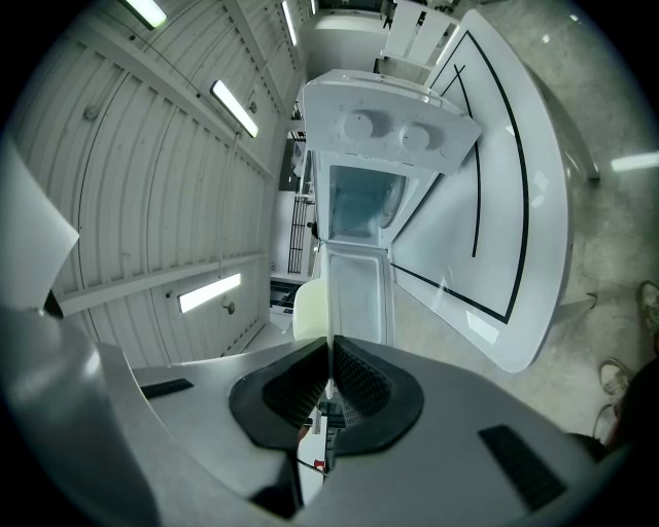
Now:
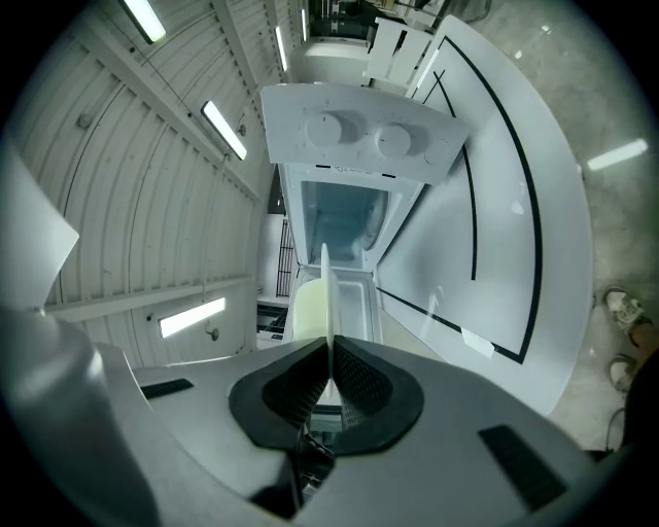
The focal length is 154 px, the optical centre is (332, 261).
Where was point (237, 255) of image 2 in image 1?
[251, 233]
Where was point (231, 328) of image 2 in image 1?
[246, 303]
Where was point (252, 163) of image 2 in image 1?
[264, 140]
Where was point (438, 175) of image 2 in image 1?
[451, 166]
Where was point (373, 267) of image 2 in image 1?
[388, 244]
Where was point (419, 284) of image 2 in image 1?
[430, 261]
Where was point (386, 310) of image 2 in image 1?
[399, 283]
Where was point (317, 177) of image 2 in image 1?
[345, 162]
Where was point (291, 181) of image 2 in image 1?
[321, 165]
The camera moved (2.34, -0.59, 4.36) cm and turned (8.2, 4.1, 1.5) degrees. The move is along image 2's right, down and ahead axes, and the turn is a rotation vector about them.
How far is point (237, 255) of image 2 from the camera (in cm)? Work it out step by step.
Same point in image 1: (251, 233)
Lens distortion: too large to triangulate
Estimated depth ≈ 287.5 cm
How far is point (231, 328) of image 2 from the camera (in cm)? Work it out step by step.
Same point in image 1: (246, 303)
Lens distortion: too large to triangulate
Estimated depth ≈ 272.8 cm
